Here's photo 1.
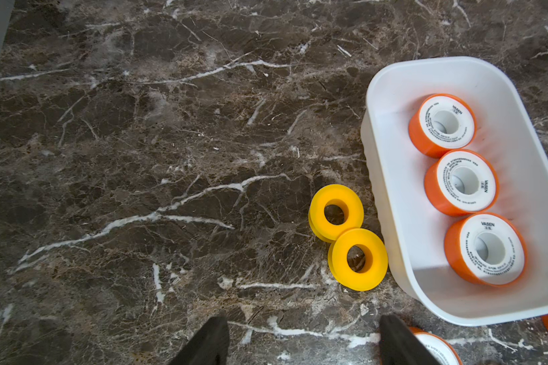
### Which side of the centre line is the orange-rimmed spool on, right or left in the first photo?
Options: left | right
right

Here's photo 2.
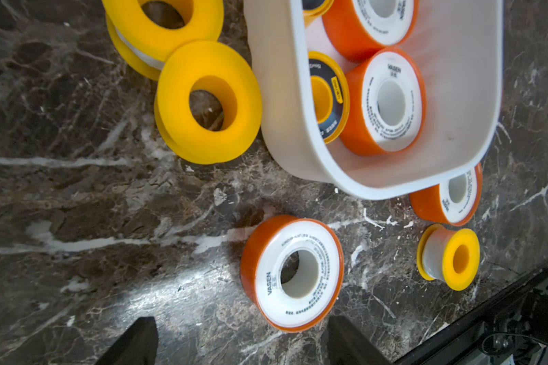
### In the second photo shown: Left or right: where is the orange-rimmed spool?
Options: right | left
right

